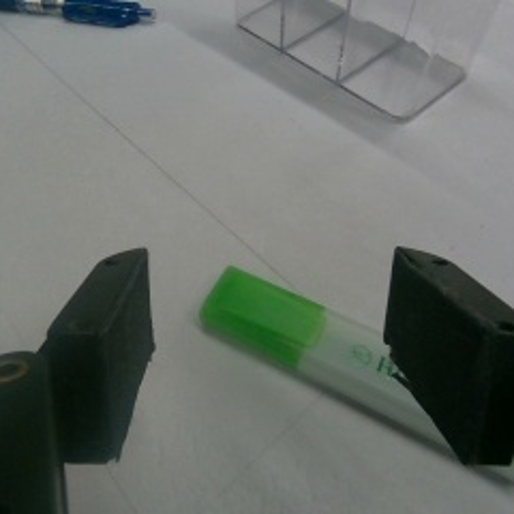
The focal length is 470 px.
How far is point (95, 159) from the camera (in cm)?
22.8
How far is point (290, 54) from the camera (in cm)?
26.2
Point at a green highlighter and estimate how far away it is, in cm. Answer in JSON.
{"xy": [322, 345], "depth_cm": 15.5}
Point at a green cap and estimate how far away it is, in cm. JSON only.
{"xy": [253, 311], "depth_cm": 16.3}
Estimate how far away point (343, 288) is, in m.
0.18
